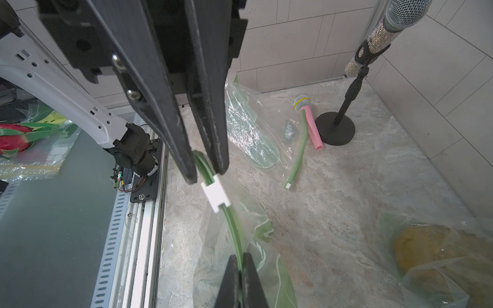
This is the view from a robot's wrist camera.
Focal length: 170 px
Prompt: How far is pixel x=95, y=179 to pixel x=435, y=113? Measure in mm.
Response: About 958 millimetres.

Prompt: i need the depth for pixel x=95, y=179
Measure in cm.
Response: About 54 centimetres.

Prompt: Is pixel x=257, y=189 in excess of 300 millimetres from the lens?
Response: Yes.

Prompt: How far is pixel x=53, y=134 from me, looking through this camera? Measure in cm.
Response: About 66 centimetres.

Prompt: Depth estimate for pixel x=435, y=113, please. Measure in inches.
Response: About 17 inches.

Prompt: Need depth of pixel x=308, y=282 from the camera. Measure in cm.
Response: About 35 centimetres.

